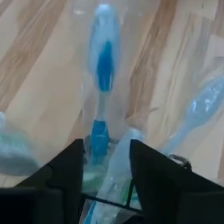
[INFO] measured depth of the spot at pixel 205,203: 4.9 centimeters
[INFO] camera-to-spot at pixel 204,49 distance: 31.1 centimeters
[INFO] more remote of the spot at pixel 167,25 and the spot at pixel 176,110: the spot at pixel 167,25
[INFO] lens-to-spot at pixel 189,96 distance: 27.9 centimeters
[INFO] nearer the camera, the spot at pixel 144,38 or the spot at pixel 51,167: the spot at pixel 51,167
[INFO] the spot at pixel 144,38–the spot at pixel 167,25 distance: 4.6 centimeters
